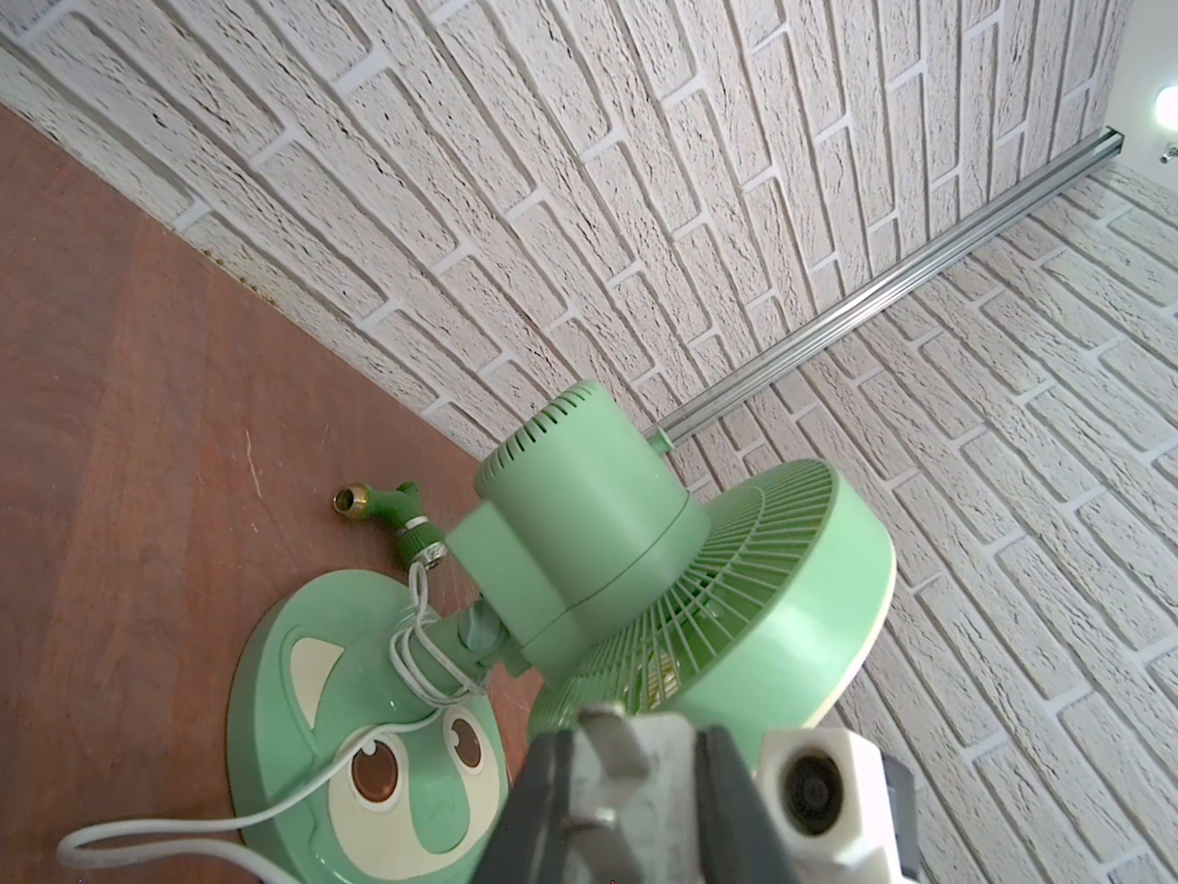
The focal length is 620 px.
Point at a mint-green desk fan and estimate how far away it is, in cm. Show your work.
Position in the image: (712, 613)
Edges: (233, 791), (839, 475)
Size in pixels = √((839 − 233)² + (791 − 475)²) = 683 px
True size ≈ 31.8 cm
Distance = focal length × true size ÷ size in pixels = 620 × 31.8 ÷ 683 = 28.9 cm
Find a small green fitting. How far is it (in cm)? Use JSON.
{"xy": [363, 502], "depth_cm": 45.7}
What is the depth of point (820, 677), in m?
0.253
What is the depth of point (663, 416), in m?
0.883
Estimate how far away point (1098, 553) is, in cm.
64.3
